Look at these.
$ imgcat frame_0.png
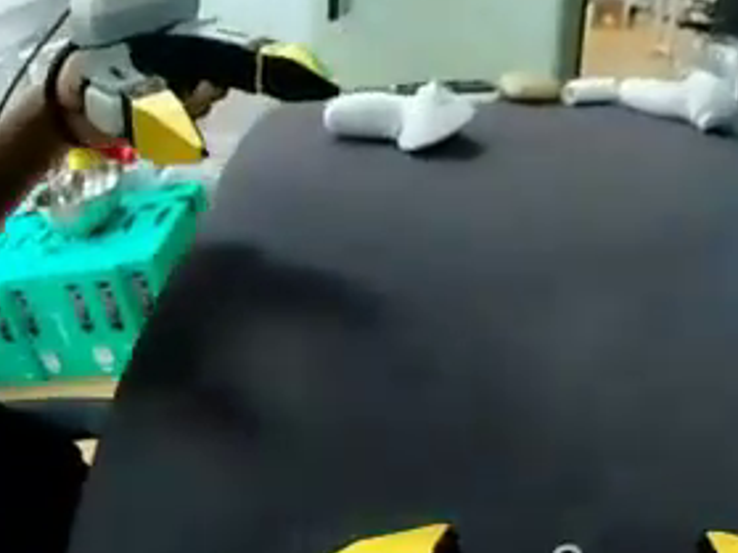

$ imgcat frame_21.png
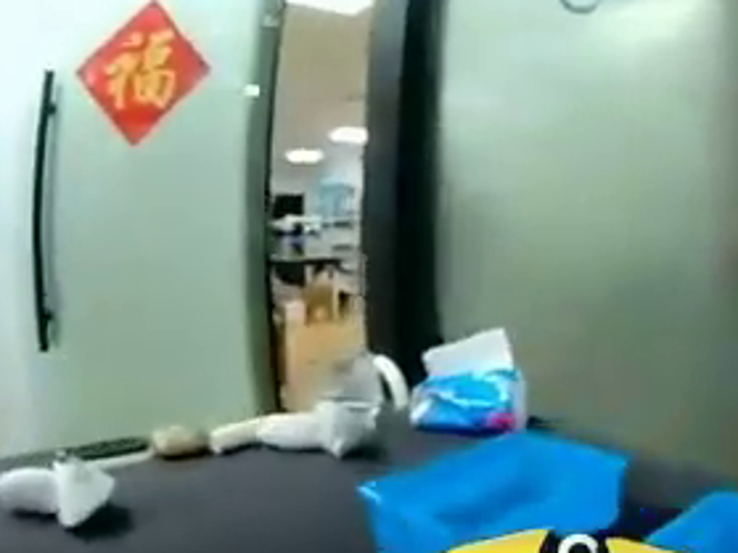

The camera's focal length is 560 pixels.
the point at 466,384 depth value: 61.7 centimetres.
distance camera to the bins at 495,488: 43.3 centimetres.
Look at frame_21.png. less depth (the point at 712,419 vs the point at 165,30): The point at 712,419.
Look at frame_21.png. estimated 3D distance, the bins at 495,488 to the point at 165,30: 166.3 centimetres.
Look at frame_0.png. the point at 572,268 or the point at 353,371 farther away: The point at 572,268.
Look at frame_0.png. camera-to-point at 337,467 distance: 20.5 centimetres.
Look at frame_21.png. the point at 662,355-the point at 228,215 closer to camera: The point at 662,355.
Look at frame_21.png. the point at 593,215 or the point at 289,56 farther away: The point at 289,56.
